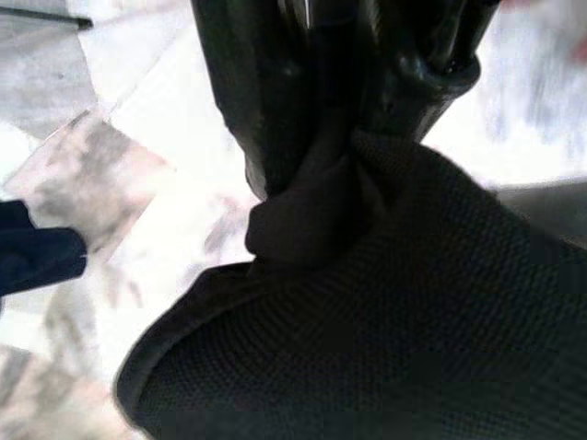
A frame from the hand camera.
the point at column 255, row 422 camera distance: 5.6 cm
distance between the point at column 467, row 424 and the point at column 255, row 422: 3.3 cm
the point at column 38, row 192/the point at column 467, row 424 closer to camera: The point at column 467, row 424
the point at column 59, row 312 to the point at column 182, row 145 dist: 54.4 cm
depth at the point at column 182, row 145: 85.6 cm
depth of the point at column 489, row 77: 73.5 cm
distance camera to the point at column 142, row 145: 87.4 cm
direct distance the point at column 142, row 145–the point at column 38, row 192: 32.0 cm
